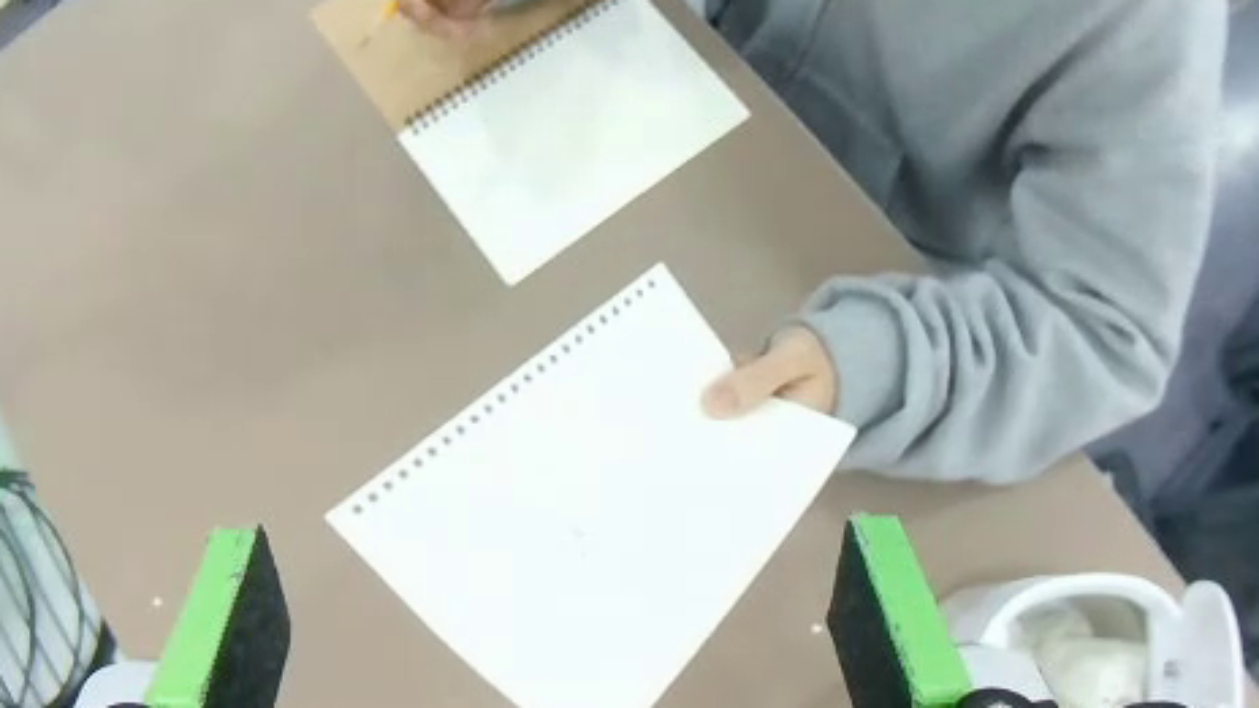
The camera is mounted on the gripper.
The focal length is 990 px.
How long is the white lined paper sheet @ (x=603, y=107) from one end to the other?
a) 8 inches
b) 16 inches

a

